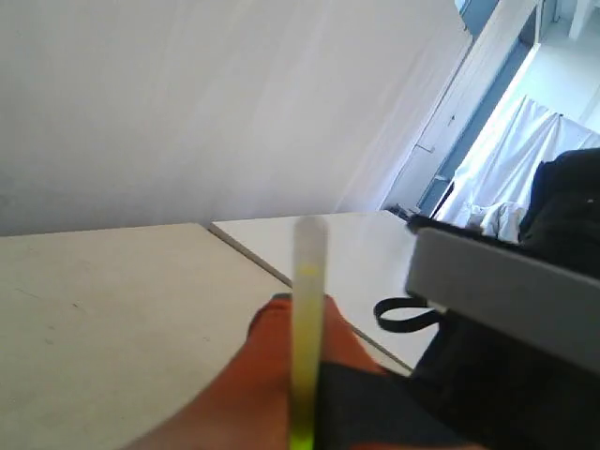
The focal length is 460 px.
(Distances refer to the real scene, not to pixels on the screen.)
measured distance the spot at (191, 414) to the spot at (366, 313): 1.02 metres
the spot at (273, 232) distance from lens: 1.28 metres
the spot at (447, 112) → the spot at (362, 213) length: 2.69 metres
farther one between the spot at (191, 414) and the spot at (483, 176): the spot at (483, 176)
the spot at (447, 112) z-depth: 4.41 metres
